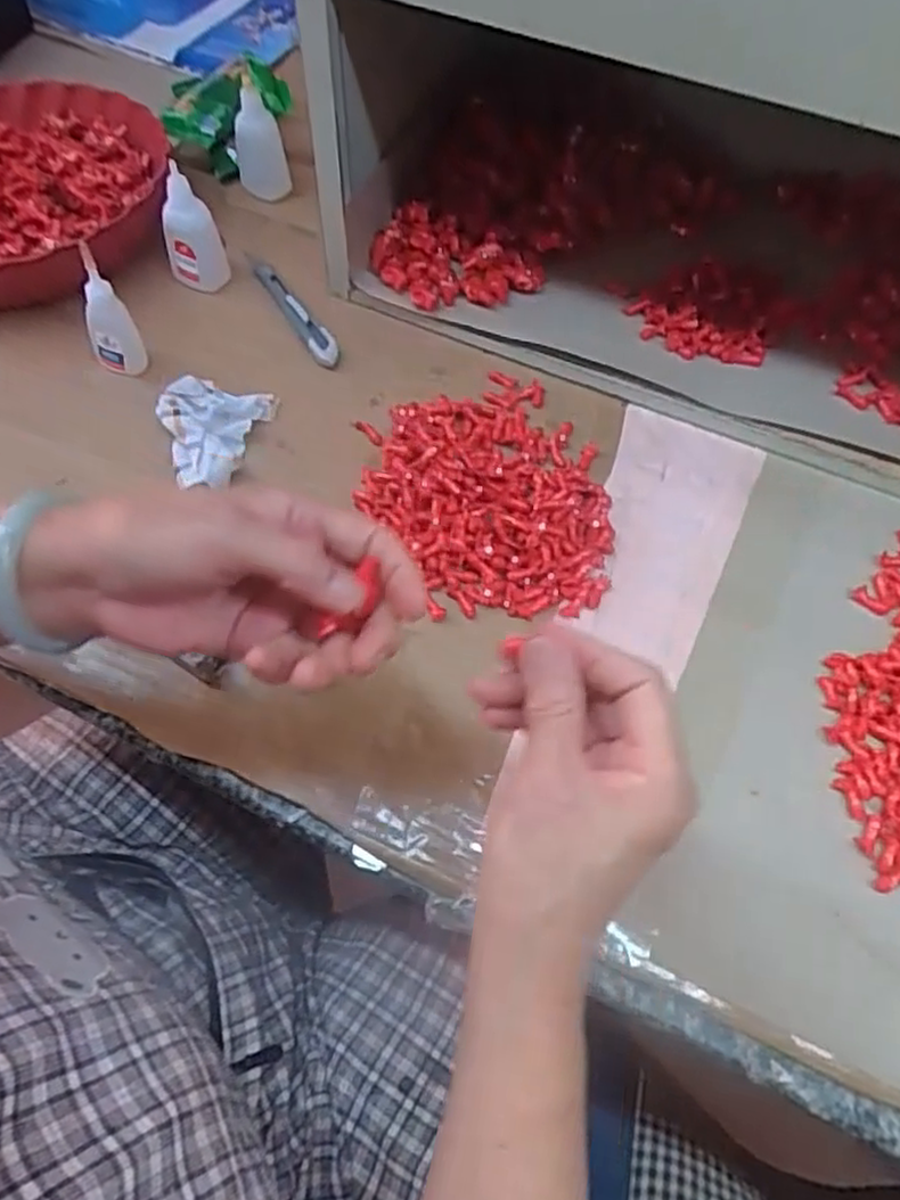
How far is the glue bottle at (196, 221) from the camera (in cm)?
58.7
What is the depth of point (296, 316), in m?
0.584
